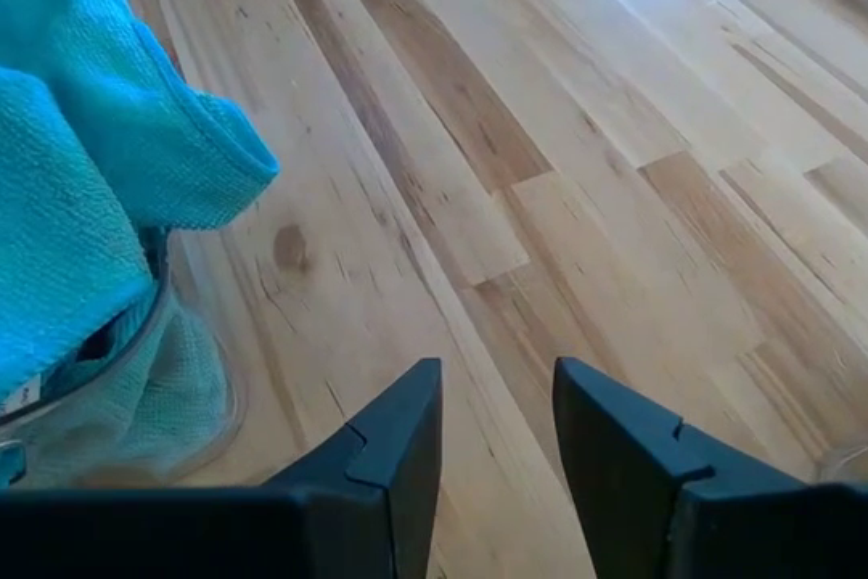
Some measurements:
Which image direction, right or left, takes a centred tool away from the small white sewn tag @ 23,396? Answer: Right.
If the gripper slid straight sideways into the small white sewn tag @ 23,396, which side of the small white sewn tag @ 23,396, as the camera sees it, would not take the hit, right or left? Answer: Left.
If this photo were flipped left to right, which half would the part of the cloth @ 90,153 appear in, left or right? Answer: Right.
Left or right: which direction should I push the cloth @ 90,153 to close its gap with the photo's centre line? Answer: Right.
